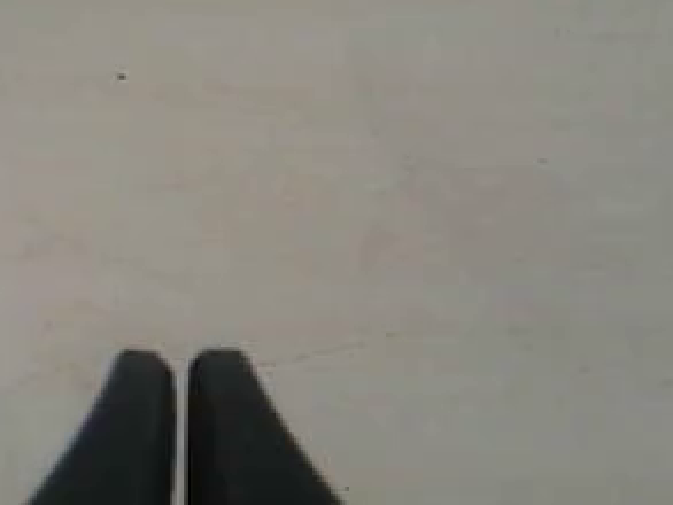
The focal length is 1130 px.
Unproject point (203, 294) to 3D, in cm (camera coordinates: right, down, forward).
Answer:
(-4.1, 1.3, 34.8)

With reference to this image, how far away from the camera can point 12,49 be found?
44.4 cm

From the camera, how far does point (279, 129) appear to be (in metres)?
0.421

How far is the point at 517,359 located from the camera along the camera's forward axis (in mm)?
344

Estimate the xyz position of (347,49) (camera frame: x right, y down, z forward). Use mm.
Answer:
(5, -85, 472)

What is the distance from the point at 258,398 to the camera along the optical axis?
0.104m

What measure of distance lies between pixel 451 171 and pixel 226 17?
133 mm

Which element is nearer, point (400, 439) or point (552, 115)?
point (400, 439)

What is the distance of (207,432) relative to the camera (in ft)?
0.326

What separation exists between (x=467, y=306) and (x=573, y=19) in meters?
0.205

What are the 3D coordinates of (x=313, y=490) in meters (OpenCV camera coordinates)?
(-0.002, 0.019, 0.092)

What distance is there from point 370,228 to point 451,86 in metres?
0.100

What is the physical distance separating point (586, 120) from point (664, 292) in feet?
0.317

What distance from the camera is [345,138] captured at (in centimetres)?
42.1

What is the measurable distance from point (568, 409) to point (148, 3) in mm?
259

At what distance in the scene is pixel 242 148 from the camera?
410 millimetres

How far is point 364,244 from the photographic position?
1.234 feet

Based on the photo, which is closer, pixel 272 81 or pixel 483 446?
pixel 483 446

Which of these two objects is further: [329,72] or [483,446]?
[329,72]

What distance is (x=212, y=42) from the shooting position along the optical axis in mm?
464

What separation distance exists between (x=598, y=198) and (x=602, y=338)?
0.071 m
